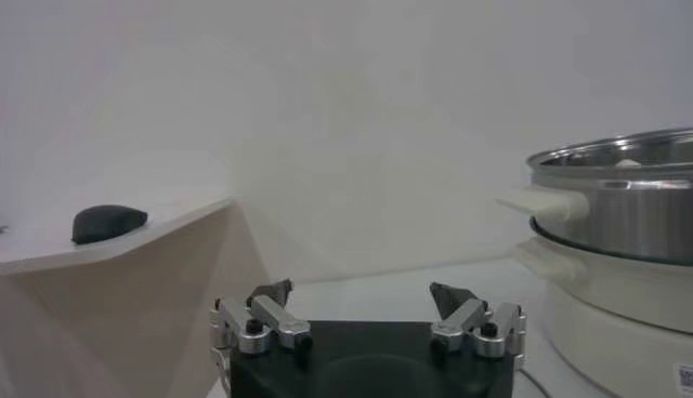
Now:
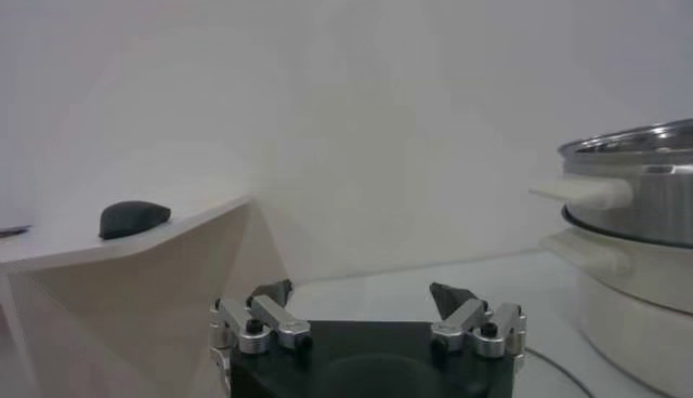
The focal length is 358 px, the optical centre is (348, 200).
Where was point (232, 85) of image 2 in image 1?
[213, 88]
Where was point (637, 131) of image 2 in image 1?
[601, 142]
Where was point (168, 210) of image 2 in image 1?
[144, 214]
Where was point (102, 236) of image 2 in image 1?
[75, 240]
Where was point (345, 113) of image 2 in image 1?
[326, 116]
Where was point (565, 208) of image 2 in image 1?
[533, 218]
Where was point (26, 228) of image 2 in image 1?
[3, 229]
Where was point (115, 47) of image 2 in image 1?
[93, 46]
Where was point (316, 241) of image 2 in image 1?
[297, 244]
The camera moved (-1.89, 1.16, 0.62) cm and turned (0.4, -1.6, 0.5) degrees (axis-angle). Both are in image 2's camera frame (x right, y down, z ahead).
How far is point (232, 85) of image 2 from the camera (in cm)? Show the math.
Same point in image 1: (213, 88)
Lens distortion: small
With the camera's turn undone = (213, 88) rotated by (-0.4, 1.6, -0.5) degrees = (224, 93)
Disparity in x = 224 - 232 = -8 px, too small to triangulate
Depth ~ 69.0 cm
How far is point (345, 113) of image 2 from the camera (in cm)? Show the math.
Same point in image 1: (326, 116)
Lens distortion: small
With the camera's turn undone = (326, 116) rotated by (-0.4, 1.6, -0.5) degrees = (335, 119)
Disparity in x = 335 - 345 = -10 px
Pixels from centre = 335 - 348 = -13 px
Depth = (focal length * move right - pixels from centre * move ahead) / disparity = (358 * (-1.89) - (-13) * 0.62) / (-10) = (-676.62 - (-8.06)) / (-10) = -668.56 / (-10) = 66.9 cm
